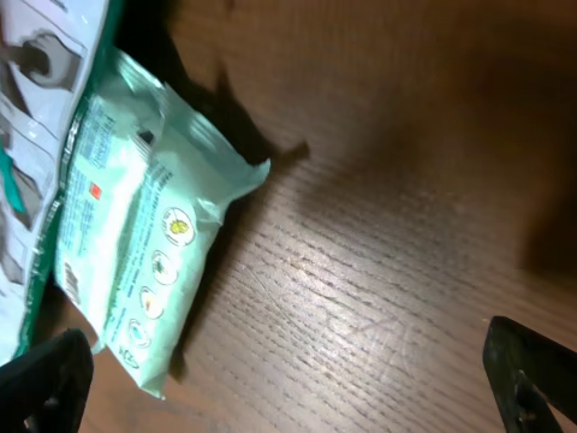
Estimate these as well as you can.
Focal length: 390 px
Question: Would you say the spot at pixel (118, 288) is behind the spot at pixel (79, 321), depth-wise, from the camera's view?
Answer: No

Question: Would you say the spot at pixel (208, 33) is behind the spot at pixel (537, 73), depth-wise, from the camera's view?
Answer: Yes

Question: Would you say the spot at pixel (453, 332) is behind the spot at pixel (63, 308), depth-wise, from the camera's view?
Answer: No

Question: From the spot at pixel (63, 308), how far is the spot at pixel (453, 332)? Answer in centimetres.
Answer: 19.4 centimeters

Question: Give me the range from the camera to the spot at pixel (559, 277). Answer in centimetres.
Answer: 10.7 centimeters

